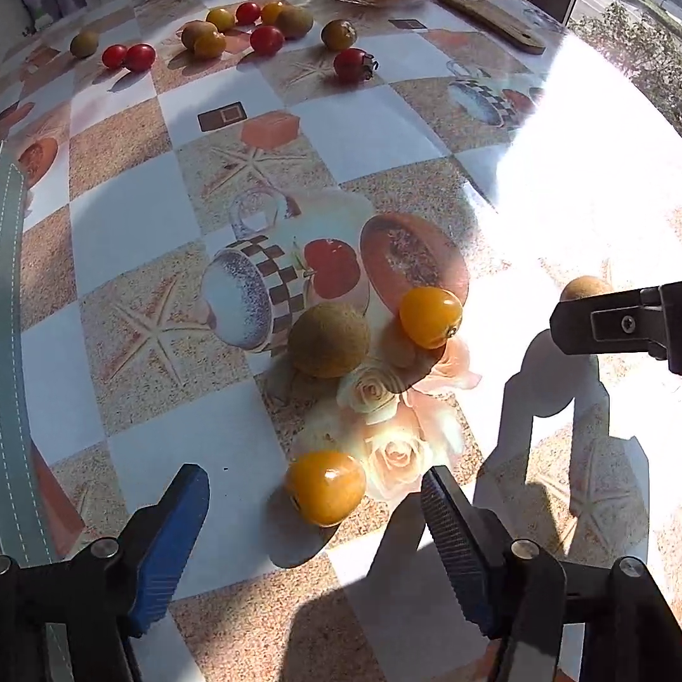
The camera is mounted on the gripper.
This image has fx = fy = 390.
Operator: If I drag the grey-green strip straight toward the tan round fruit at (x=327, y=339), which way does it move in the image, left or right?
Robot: Right
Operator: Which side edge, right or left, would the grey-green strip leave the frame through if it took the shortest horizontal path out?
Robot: Left
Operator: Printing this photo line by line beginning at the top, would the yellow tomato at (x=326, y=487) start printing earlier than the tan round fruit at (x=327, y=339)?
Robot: No
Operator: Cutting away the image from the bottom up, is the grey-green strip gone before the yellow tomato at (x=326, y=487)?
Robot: No
